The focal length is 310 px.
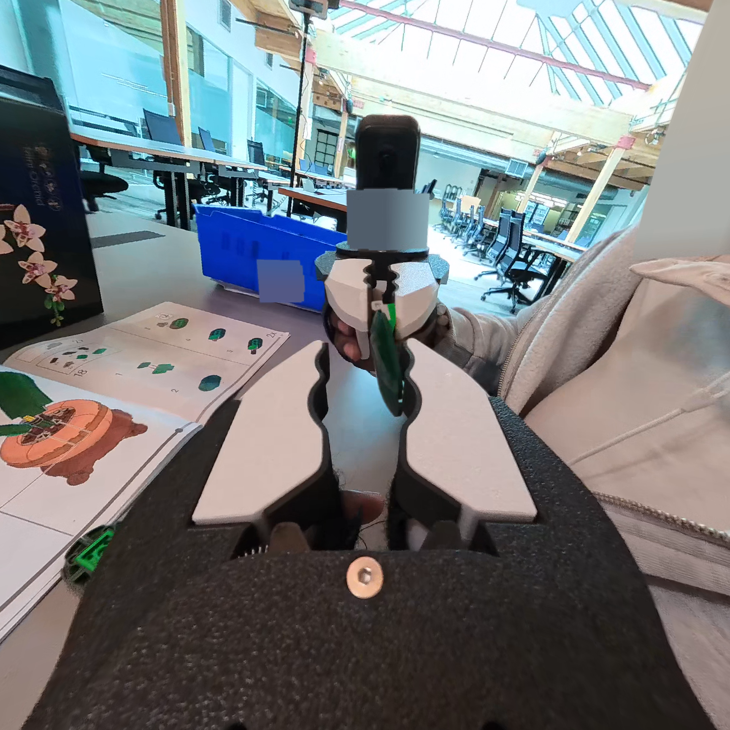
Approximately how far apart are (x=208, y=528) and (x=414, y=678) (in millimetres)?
44

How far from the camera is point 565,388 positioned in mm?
232

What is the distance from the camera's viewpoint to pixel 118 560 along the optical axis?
0.184 feet

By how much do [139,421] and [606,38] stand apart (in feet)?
21.235

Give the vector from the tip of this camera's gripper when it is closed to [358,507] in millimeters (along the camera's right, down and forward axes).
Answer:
(-5, 111, 75)

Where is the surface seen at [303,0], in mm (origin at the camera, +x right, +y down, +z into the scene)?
(-319, -1877, 1579)

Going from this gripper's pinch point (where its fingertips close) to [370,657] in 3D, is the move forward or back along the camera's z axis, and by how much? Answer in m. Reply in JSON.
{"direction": "back", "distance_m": 0.103}

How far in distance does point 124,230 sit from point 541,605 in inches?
34.25

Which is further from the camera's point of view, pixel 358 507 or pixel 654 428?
pixel 358 507

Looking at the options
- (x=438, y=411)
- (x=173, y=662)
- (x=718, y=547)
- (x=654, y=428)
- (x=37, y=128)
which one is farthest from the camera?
(x=37, y=128)

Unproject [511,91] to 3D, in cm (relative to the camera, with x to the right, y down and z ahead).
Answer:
(227.4, -424.9, 476.4)

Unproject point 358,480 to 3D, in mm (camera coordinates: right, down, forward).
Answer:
(-5, 90, 240)

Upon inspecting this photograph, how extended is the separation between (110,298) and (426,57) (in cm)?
661.4

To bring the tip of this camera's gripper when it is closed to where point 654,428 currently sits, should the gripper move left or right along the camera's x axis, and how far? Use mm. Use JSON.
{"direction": "right", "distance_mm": 157}

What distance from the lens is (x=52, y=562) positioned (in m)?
0.154

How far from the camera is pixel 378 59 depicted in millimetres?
4920

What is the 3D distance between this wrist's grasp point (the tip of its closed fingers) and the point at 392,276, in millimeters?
72

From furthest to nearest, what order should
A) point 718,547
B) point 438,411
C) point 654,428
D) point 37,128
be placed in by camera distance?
point 37,128 → point 654,428 → point 718,547 → point 438,411

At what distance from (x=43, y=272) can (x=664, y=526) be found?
48.5cm

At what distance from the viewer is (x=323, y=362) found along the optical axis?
0.383 ft

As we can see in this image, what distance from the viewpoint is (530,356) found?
0.261m

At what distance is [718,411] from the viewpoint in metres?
0.149

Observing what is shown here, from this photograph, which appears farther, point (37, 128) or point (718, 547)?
point (37, 128)

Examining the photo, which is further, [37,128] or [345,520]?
[37,128]

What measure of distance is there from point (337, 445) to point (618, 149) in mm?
6874

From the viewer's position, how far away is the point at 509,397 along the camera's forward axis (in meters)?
0.265

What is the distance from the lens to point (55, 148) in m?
0.266
